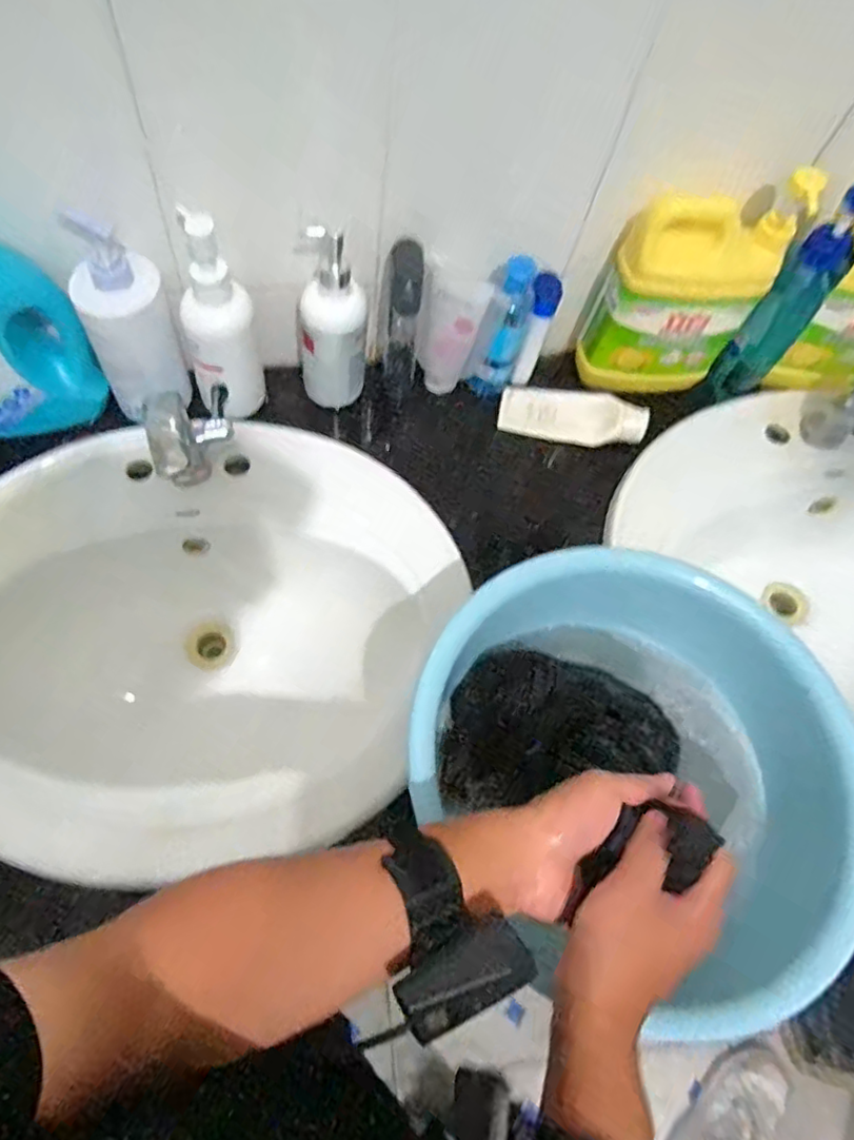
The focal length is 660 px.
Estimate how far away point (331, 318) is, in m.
0.640
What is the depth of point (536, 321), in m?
0.698
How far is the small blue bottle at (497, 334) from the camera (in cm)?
69.7
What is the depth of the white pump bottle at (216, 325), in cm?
64.3
